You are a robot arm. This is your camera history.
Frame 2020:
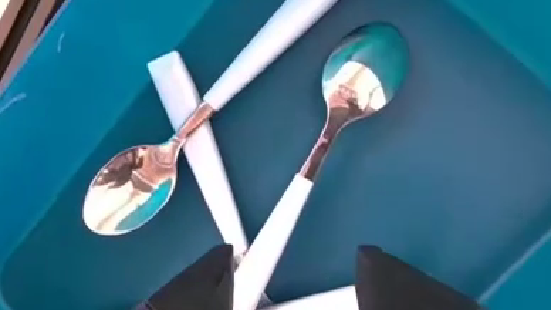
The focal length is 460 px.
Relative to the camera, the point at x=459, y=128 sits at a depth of 0.188 metres.
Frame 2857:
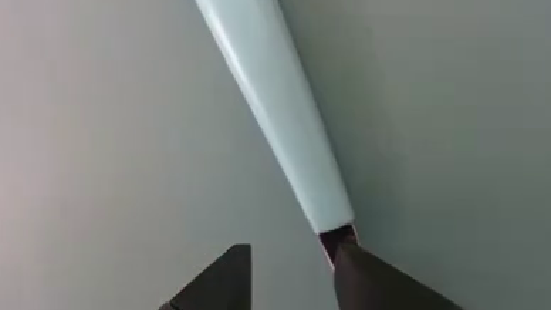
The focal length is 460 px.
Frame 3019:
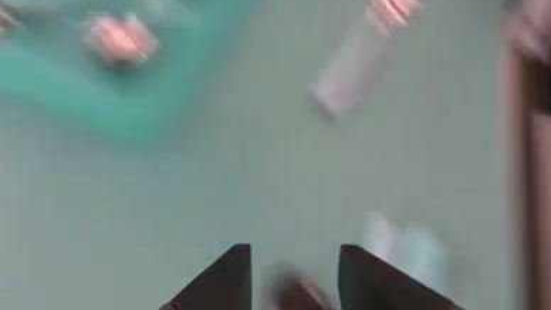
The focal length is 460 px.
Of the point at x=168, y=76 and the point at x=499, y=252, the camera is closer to the point at x=499, y=252.
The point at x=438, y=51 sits 0.375 metres from the camera.
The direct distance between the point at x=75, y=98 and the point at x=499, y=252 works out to 0.279 metres.
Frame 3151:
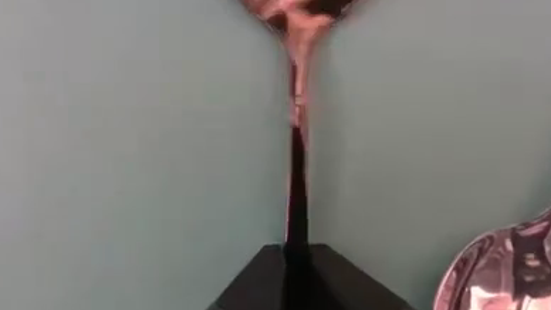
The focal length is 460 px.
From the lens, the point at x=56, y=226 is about 0.087 metres away.
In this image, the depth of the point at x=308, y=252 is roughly 0.091 metres.
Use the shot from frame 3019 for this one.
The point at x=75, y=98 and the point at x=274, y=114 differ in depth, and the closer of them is the point at x=75, y=98.
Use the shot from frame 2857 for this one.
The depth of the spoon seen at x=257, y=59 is 0.101 metres.
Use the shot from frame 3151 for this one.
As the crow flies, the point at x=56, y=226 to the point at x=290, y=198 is 0.046 metres.
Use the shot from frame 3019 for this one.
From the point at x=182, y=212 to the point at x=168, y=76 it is 0.109 metres.
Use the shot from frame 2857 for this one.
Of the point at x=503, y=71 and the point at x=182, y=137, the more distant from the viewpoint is the point at x=182, y=137.
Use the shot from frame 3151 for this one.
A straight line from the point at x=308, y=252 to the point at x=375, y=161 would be 0.022 metres long.
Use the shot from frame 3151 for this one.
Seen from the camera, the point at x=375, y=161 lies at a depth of 0.091 metres.
